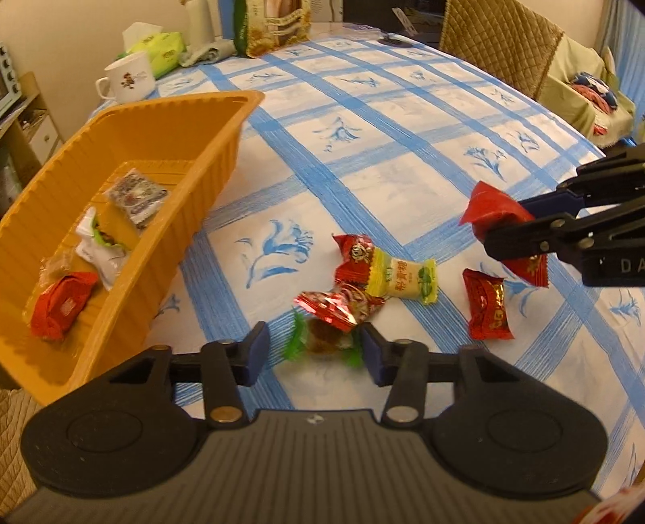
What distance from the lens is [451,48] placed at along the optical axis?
816 millimetres

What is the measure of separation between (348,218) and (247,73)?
38.0 centimetres

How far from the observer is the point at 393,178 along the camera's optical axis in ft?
0.83

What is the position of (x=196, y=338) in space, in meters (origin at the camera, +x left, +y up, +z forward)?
(0.073, -0.052, 0.172)

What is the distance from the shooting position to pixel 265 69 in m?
0.45

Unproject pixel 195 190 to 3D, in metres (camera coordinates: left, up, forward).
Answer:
(0.079, 0.043, 0.185)

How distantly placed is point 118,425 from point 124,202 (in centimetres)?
22.2

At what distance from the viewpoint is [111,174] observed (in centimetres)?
28.0

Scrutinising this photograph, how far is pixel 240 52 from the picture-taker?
0.49 metres

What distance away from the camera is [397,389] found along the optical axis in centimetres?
7.0

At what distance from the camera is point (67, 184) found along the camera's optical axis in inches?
8.87

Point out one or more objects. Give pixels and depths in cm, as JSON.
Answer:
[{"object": "small red packet", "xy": [488, 306], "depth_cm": 16.1}, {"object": "orange tray", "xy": [226, 133], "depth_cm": 19.2}, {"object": "red foil candy", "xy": [343, 306], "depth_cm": 15.2}, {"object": "red-and-yellow candy", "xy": [354, 260], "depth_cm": 18.6}, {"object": "green-wrapped candy", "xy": [319, 343], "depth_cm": 14.8}]

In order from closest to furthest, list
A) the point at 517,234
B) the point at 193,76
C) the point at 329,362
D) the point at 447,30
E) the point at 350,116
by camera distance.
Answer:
1. the point at 517,234
2. the point at 329,362
3. the point at 350,116
4. the point at 193,76
5. the point at 447,30

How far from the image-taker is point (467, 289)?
175mm

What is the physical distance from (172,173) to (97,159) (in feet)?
0.34

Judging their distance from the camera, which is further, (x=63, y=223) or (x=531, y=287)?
(x=63, y=223)

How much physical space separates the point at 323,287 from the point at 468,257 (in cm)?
11.0

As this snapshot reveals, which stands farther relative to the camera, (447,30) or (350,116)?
(447,30)
